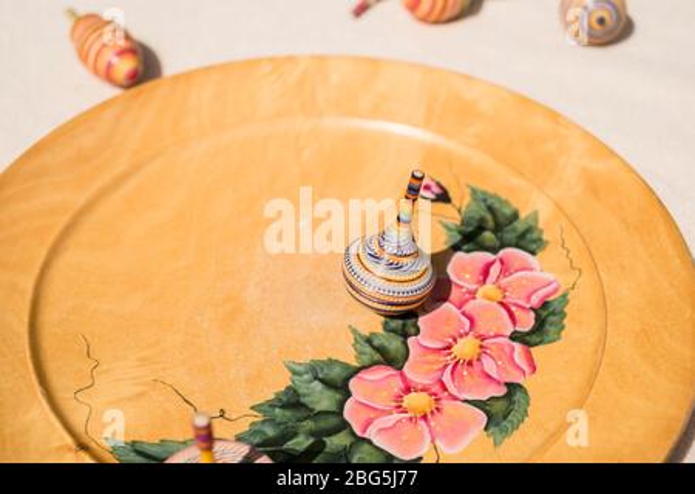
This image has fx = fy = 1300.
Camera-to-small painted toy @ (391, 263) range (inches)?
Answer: 22.1 in
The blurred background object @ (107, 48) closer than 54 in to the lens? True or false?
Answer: true
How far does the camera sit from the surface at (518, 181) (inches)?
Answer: 24.8 in
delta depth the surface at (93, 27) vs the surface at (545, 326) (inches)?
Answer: 4.6 in
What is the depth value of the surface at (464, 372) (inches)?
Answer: 22.0 in
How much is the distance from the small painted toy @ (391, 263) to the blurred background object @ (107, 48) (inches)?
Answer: 8.7 in
